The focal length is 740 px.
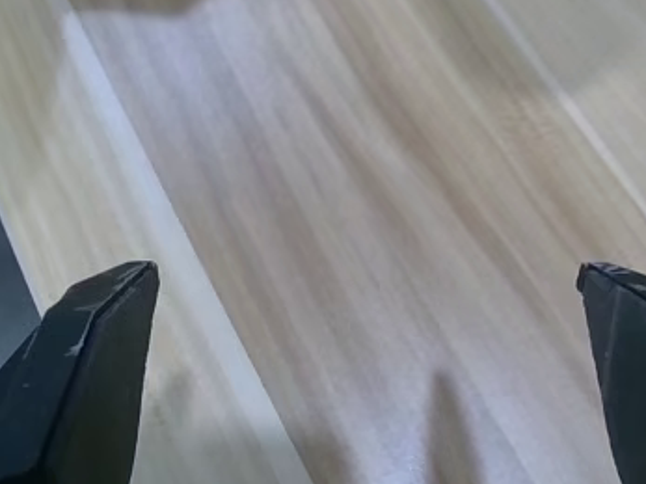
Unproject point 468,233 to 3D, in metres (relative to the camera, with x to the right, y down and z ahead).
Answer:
(0.047, -0.003, 0.239)

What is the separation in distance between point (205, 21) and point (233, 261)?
0.310 feet

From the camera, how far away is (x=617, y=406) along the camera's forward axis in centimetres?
11.2

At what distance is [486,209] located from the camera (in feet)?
0.794

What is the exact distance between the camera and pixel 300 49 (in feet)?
0.869

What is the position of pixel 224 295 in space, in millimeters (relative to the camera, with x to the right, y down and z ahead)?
(-31, 16, 231)

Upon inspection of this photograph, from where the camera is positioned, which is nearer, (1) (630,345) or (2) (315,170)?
(1) (630,345)

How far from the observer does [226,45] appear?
265mm

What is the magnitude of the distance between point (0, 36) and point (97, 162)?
0.067 meters

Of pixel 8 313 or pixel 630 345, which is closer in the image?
pixel 630 345

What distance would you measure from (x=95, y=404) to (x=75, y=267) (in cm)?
15.0

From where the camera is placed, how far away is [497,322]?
0.228 meters

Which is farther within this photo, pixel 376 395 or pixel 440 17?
pixel 440 17

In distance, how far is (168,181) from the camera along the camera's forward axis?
0.245 m

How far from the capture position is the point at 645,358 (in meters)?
0.103

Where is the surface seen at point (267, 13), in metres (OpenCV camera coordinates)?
(-0.020, -0.084, 0.270)

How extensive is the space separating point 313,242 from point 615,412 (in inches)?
5.39

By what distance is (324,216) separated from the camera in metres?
0.241

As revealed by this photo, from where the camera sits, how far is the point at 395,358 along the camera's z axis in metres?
0.224

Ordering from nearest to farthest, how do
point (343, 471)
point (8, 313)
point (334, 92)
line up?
point (343, 471) < point (334, 92) < point (8, 313)

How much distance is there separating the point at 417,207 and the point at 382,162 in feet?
0.065

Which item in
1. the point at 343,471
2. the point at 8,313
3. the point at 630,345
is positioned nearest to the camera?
the point at 630,345

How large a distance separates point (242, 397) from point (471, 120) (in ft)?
0.396
